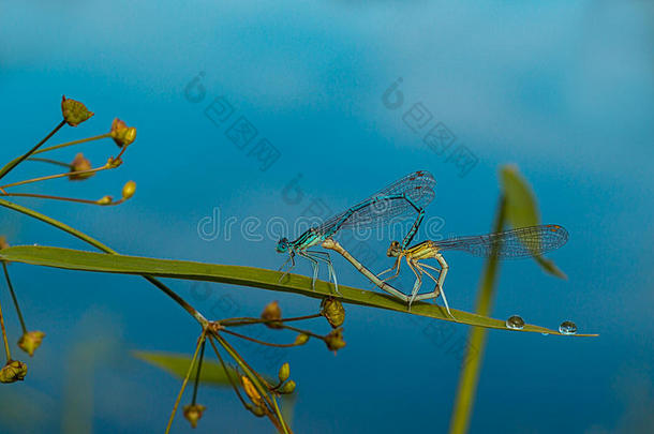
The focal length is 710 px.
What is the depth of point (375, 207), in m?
0.126
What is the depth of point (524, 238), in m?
0.117
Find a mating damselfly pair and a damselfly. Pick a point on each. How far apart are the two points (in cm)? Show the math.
Mating damselfly pair: pixel (414, 256), depth ≈ 11.9 cm
Damselfly: pixel (474, 247), depth ≈ 12.1 cm
Gap in the image plane ≈ 1.1 cm
Depth gap = 12.1 - 11.9 = 0.2 cm
Distance = √(gap in the image plane² + depth gap²) = √(1.1² + 0.2²) = 1.1 cm
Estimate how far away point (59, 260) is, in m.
0.080
